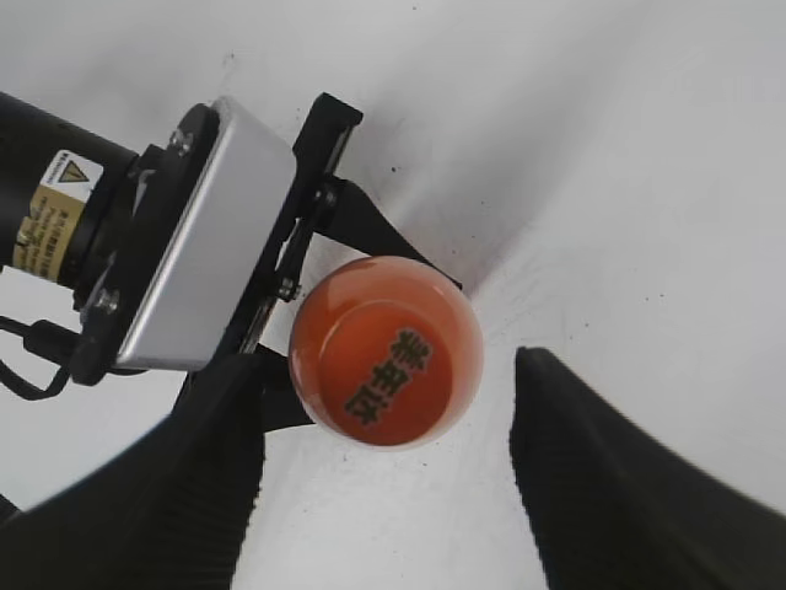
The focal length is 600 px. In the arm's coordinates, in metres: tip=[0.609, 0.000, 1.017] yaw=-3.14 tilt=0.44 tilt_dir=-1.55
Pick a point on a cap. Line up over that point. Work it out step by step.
Cap: at (387, 369)
Spot straight below the gripper: (389, 382)
Gap right in the picture ≈ 0.000 m
Gap up in the picture ≈ 0.002 m
Picture right, in the arm's axes = (cos(yaw), sin(yaw)) = (cos(-3.14), sin(-3.14)) = (-1.000, -0.002)
Picture up, in the arm's axes = (-sin(yaw), cos(yaw)) = (0.002, -1.000)
Move = gap right * picture right + gap up * picture up = 0.000 * (-1.000, -0.002) + 0.002 * (0.002, -1.000) = (0.000, -0.002) m
Target = tip + move = (0.609, 0.000) + (0.000, -0.002) = (0.609, -0.002) m
Distance to move = sqrt(0.000^2 + (-0.002)^2) = 0.002 m
Already lined up (within 0.02 m)? 0.002 < 0.02, so yes
